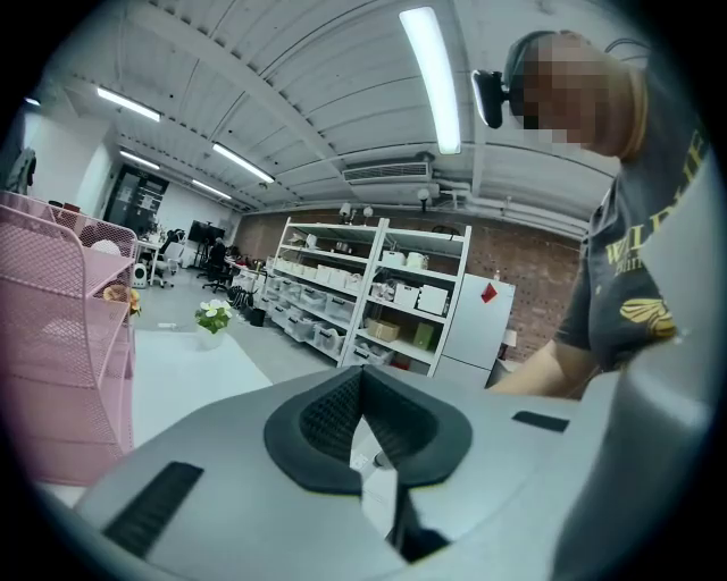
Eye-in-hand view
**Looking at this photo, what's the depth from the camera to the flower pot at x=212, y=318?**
Approximately 1.3 feet.

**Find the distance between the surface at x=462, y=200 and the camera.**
Approximately 6.4 feet.

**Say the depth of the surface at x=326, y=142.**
Approximately 6.3 feet.

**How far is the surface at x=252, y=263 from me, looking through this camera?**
Approximately 13.6 feet.

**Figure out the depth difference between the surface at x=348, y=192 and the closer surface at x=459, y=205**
Approximately 3.8 feet.

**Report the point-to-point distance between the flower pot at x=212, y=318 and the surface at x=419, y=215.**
Approximately 9.1 feet.

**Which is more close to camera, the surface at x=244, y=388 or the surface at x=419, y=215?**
The surface at x=244, y=388.

